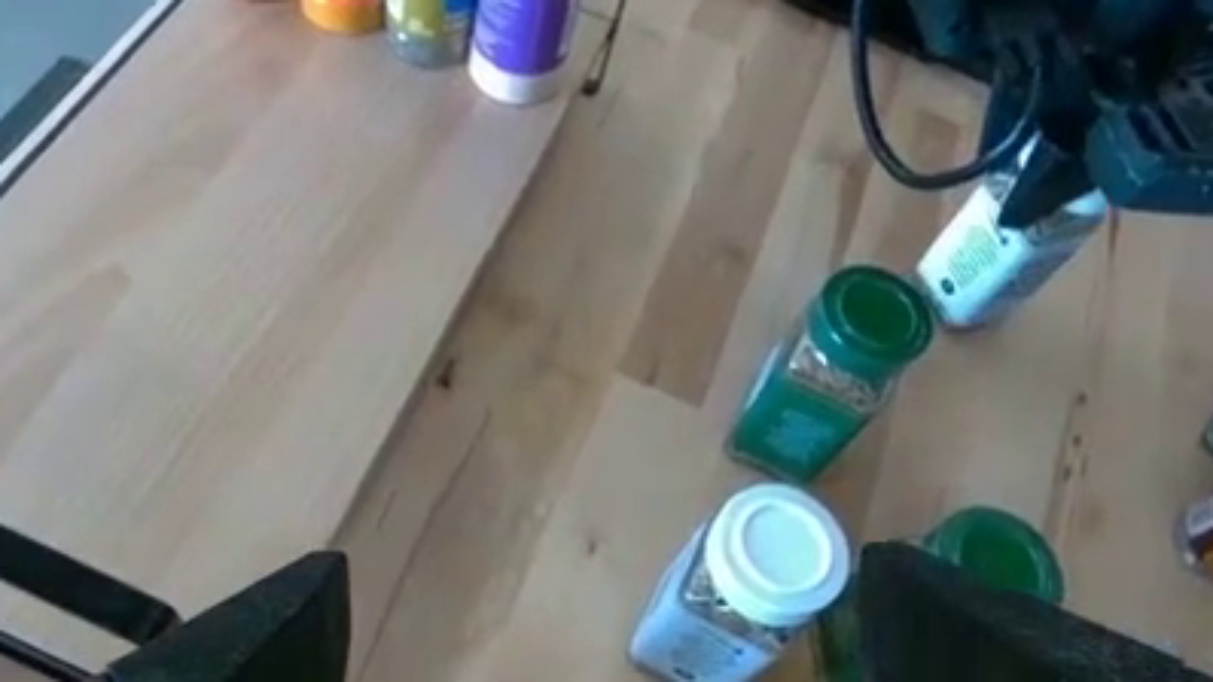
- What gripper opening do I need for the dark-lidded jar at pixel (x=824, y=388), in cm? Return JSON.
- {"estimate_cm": 4.5}
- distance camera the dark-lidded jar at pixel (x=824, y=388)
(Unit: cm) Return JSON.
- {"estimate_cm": 38.6}
